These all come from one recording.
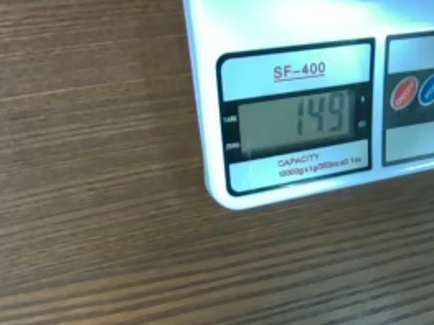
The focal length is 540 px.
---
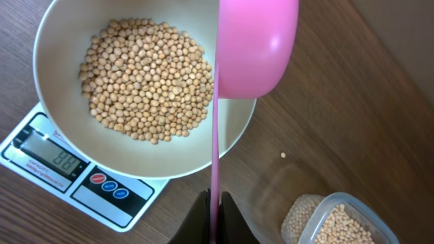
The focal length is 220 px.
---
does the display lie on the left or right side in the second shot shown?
left
